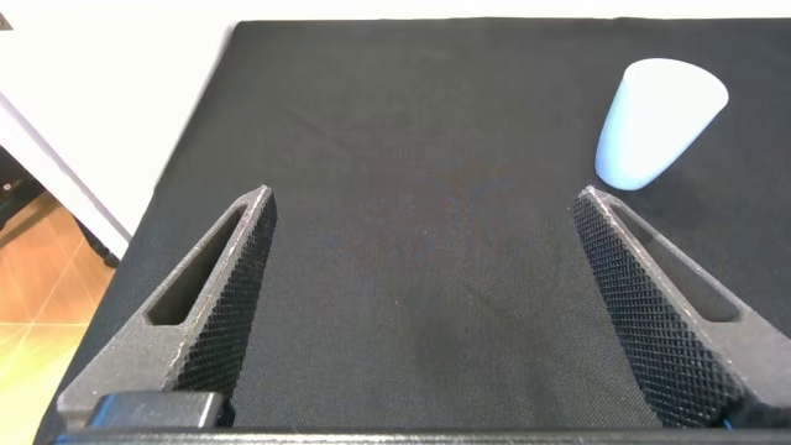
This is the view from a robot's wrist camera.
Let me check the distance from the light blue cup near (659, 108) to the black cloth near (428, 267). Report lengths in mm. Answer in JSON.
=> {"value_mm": 220}
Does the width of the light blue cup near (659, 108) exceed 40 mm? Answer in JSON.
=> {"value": true}
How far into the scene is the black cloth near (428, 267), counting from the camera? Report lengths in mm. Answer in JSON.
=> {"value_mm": 339}
